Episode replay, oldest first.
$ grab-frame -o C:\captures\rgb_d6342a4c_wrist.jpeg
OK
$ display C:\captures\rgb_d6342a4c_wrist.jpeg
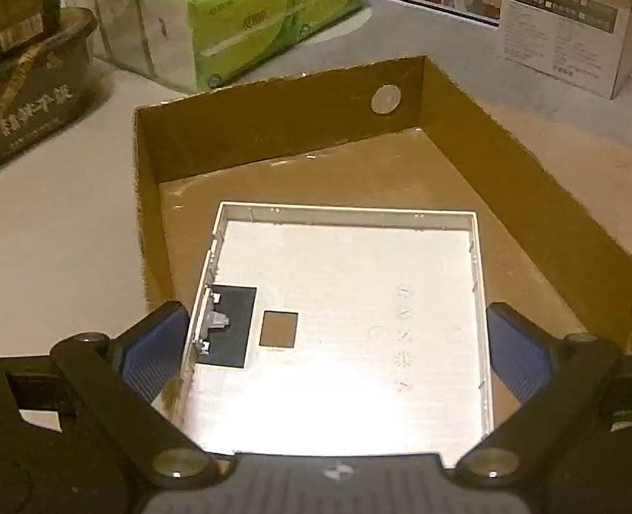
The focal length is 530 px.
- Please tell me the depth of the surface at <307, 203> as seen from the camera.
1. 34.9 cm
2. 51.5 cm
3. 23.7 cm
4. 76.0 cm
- 1
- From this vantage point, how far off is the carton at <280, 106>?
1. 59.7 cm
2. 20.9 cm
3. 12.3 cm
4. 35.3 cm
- 4
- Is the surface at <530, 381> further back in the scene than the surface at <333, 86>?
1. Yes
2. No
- 2
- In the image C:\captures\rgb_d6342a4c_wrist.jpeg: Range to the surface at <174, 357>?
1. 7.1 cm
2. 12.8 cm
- 2
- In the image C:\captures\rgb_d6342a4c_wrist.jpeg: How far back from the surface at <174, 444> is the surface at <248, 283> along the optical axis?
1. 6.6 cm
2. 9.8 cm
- 2
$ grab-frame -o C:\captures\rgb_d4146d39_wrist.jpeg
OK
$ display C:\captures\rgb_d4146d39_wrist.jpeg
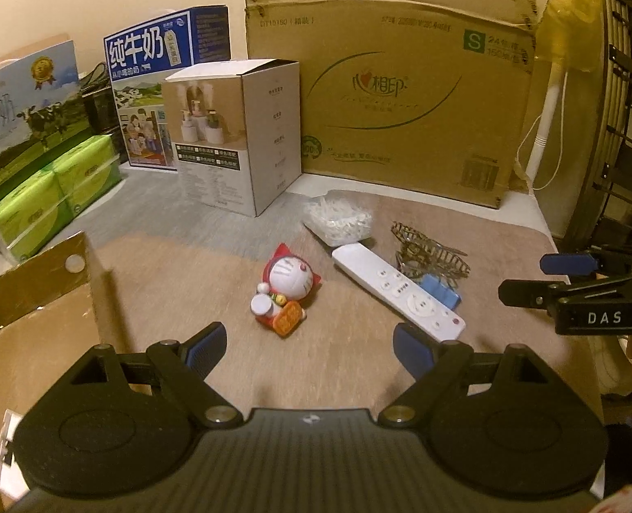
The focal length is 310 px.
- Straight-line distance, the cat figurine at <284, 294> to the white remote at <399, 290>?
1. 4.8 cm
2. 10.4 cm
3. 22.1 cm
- 2
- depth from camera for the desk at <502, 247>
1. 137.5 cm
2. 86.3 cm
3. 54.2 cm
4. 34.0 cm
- 4
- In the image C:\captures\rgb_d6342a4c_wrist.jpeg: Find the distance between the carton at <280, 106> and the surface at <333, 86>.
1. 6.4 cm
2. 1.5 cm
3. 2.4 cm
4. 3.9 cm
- 4
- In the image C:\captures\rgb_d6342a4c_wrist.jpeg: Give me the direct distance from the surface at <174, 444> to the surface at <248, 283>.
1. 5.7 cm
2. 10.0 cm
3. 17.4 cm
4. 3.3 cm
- 2
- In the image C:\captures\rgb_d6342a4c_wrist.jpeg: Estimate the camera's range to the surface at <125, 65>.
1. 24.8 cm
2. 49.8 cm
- 2
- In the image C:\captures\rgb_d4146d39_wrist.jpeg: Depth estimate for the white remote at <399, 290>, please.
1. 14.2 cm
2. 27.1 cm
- 2
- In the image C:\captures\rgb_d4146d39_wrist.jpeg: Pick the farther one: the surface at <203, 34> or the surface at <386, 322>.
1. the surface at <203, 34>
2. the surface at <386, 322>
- 1
